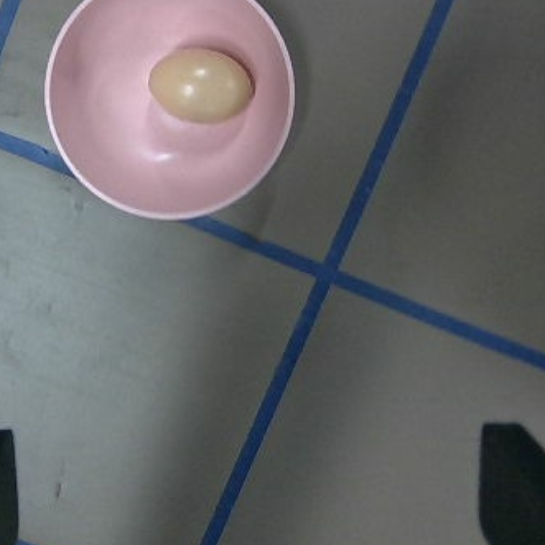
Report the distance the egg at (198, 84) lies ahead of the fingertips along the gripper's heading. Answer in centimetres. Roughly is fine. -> 28 cm
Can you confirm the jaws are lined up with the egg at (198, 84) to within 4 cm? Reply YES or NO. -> NO
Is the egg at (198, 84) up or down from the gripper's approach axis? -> up
